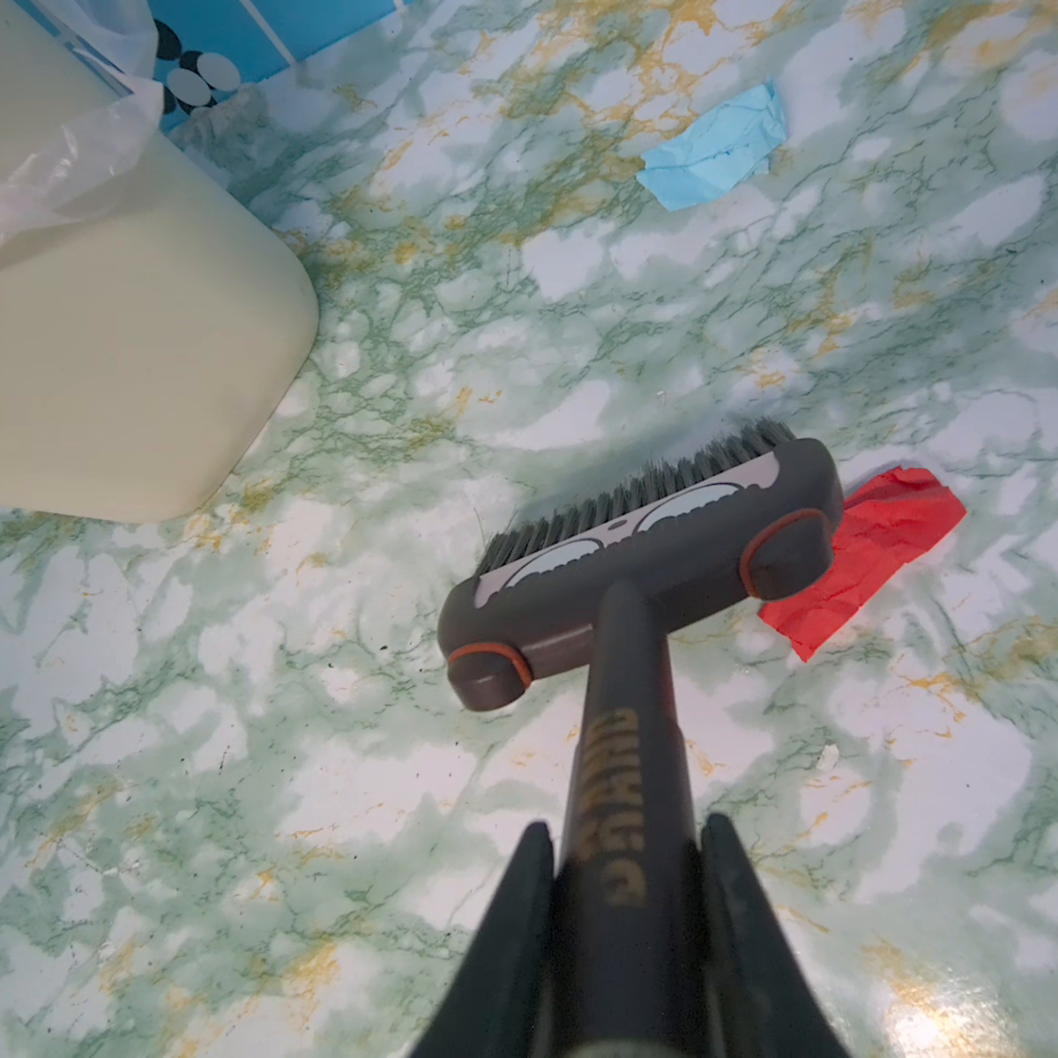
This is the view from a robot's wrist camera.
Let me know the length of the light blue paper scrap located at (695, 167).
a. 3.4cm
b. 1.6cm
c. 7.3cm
c

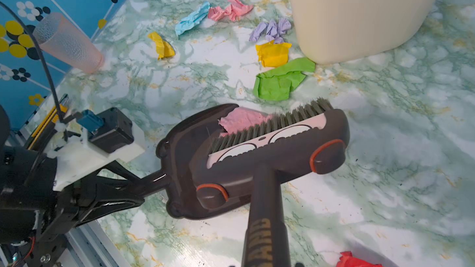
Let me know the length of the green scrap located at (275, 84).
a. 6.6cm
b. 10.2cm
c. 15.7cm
b

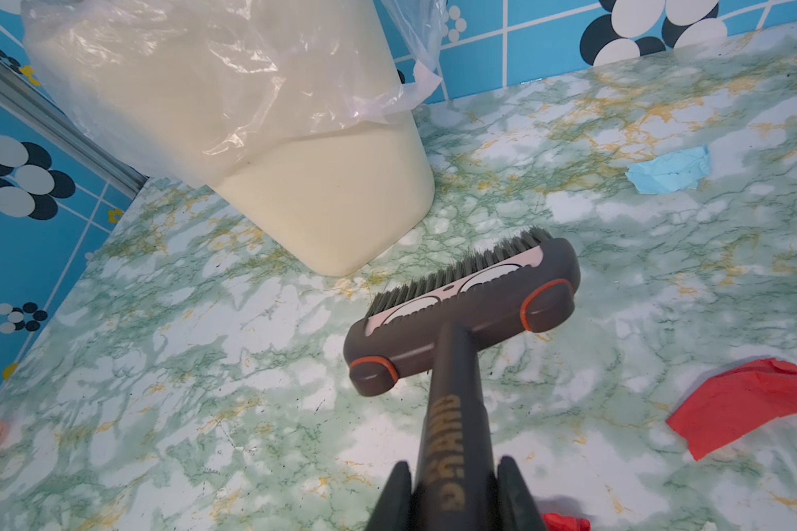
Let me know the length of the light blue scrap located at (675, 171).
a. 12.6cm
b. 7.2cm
b

